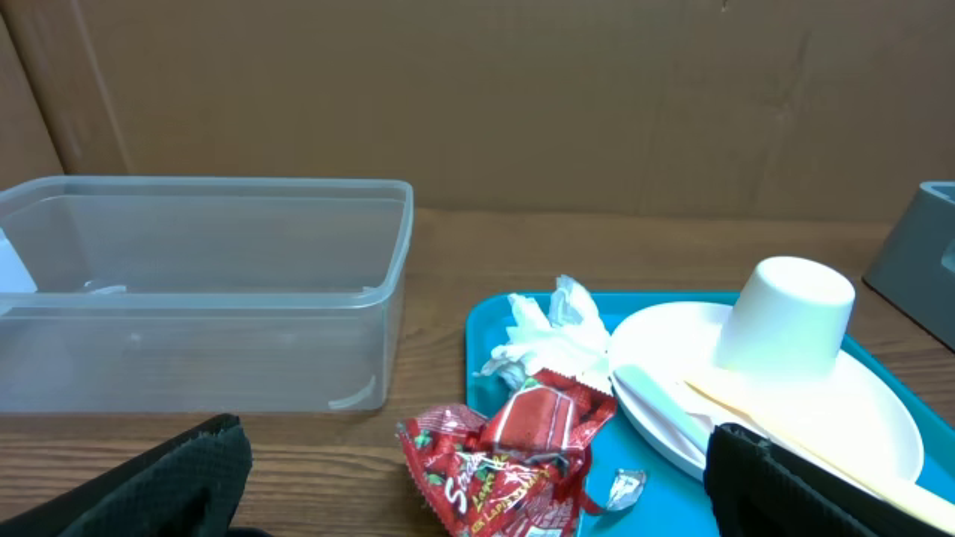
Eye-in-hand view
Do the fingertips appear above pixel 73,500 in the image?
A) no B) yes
B)

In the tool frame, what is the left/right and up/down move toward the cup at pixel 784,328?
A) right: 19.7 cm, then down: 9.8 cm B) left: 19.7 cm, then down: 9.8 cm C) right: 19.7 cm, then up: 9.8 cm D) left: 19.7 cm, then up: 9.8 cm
A)

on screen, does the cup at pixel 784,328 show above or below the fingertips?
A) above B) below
A)

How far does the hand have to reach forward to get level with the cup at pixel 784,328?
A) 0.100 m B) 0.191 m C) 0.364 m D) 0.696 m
B)

